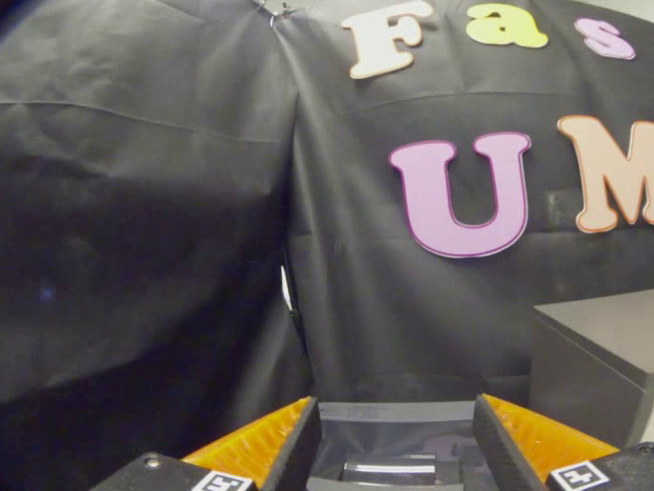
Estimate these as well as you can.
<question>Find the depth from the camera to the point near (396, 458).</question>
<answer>The camera's distance to the point near (396, 458) comes out to 15.1 inches.</answer>
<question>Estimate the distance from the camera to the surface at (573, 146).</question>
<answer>The camera sees the surface at (573, 146) at a depth of 19.6 inches.</answer>
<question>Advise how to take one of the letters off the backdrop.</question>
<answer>Peel it gently from an edge</answer>
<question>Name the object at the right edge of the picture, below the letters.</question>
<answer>A dark grey box-like object</answer>
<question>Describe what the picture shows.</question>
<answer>A gripper with orange and black fingers faces a black sheet backdrop decorated with colourful cut-out letters, with a dark grey box-like object on the right.</answer>
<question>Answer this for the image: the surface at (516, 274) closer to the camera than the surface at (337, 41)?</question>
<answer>yes</answer>
